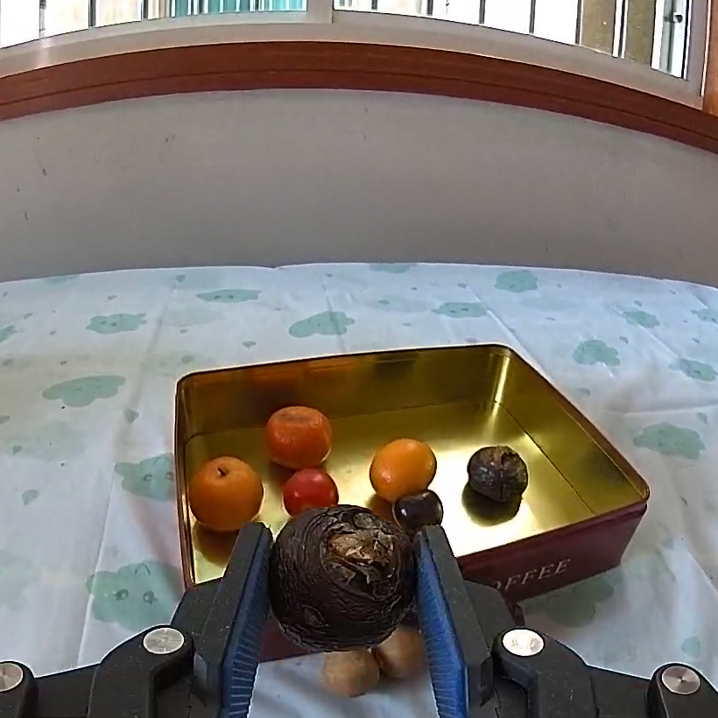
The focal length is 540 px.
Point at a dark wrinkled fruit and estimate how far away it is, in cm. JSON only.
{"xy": [498, 475], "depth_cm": 30.5}
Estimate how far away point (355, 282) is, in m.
0.60
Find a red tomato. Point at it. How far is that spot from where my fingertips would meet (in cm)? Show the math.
Where the fingertips would meet: pixel (339, 540), depth: about 13.1 cm
Red tomato: pixel (310, 492), depth: about 28.5 cm
Forward = object depth - fingertip depth = 28.5 - 13.1 = 15.4 cm
Right of the fingertips: about -1.6 cm
Down from the fingertips: about 1.5 cm
Total distance = sqrt(forward^2 + right^2 + down^2) = sqrt(15.4^2 + (-1.6)^2 + 1.5^2) = 15.6 cm
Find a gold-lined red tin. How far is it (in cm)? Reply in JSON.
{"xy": [601, 442], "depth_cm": 29.1}
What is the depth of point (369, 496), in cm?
31.8
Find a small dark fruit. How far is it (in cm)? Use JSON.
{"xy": [418, 510], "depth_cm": 28.2}
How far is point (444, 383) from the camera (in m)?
0.39
